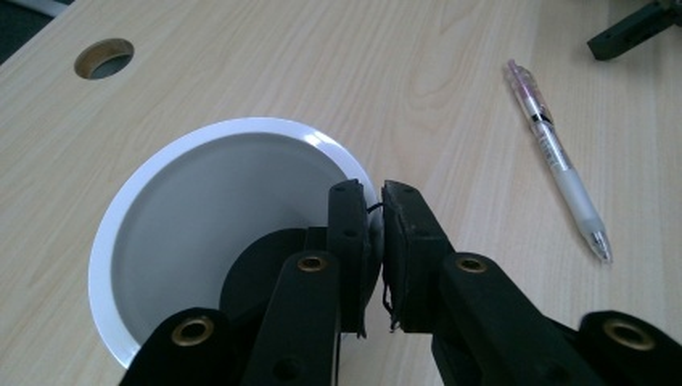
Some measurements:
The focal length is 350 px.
Where in the image do you see the white cup, and how far from the camera (in cm)? It may not be in the frame, in which case answer 'unknown'.
(x=161, y=209), 10.2 centimetres
How far off is point (x=203, y=243) from whoever took this picture? Tell me briefly.
Approximately 13.7 centimetres.
What is the distance between the camera and point (x=547, y=147)? Tell me briefly.
Approximately 21.3 centimetres.
